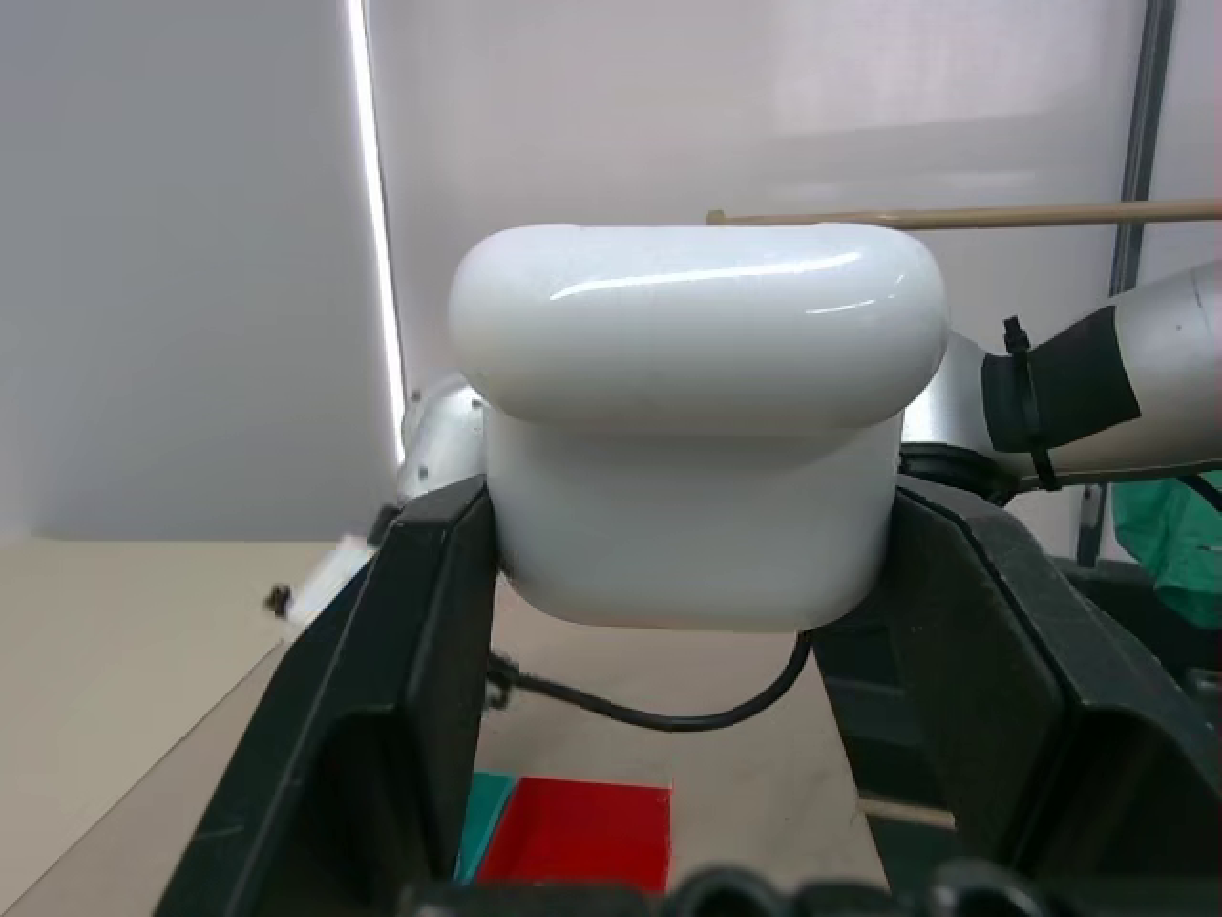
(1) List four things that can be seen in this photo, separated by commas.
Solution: white rounded object, black gripper jaws, red square, wooden rod
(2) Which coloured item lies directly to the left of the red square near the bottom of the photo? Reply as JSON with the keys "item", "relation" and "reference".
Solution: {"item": "teal item", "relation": "left of", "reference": "red square"}
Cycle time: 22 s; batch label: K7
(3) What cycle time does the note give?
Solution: 22 s
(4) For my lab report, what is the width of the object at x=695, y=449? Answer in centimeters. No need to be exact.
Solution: Just about 5 cm.
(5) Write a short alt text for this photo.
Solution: Black gripper holding a glossy white object
